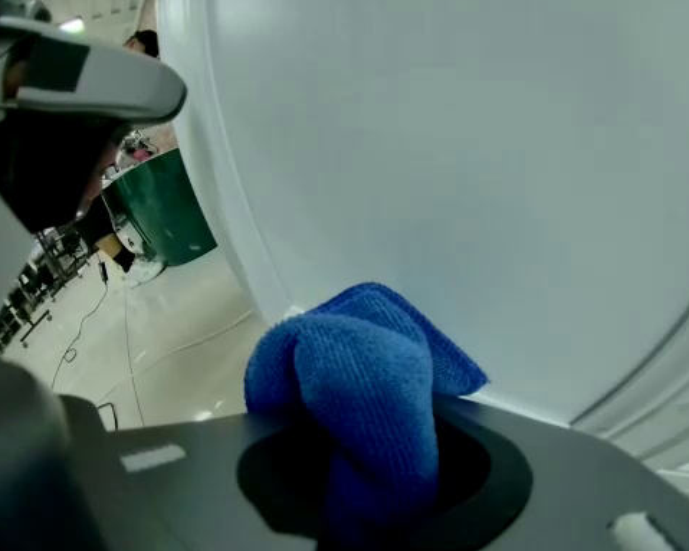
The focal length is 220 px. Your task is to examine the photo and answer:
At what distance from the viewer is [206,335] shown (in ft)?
1.872

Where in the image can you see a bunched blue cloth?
[357,379]

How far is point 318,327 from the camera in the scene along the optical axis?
0.266ft

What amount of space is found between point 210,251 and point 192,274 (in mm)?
194

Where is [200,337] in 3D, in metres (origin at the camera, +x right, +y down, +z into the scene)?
(-0.412, 0.168, 0.569)

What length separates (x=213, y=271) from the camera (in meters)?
0.890

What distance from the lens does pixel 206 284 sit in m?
0.809

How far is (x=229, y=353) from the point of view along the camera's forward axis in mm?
520

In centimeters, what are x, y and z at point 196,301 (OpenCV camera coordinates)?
(-52.7, 8.6, 72.1)

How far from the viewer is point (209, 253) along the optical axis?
106.5cm

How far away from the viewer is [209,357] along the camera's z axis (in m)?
0.517

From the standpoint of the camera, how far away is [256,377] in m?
0.088
